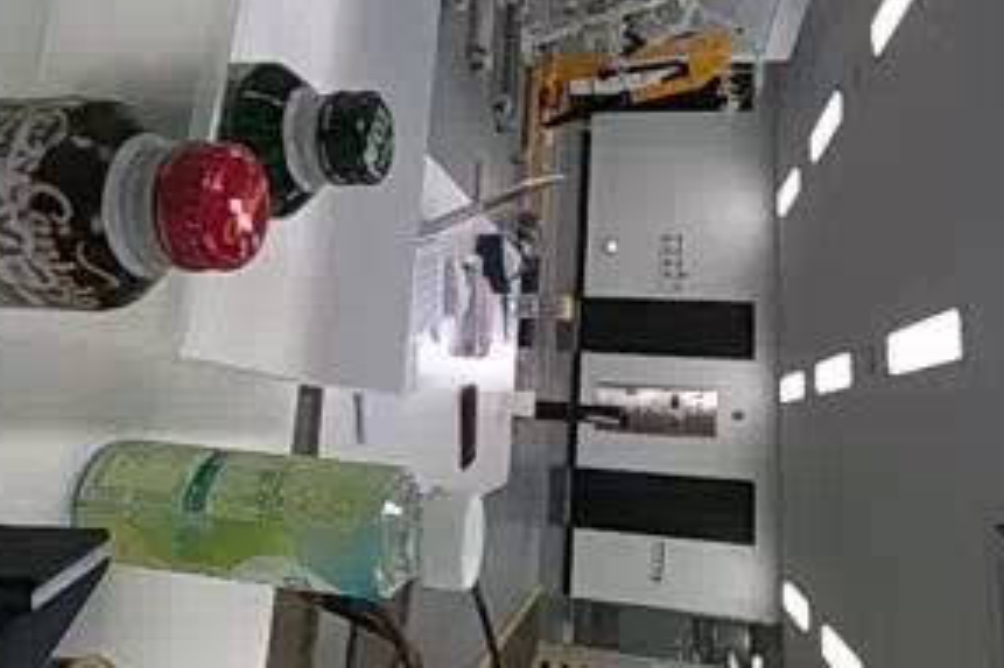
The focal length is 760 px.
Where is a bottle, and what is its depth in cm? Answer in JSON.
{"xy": [26, 204], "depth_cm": 20.7}
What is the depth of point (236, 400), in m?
0.471
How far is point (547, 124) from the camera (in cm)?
659.6
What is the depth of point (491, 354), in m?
1.718
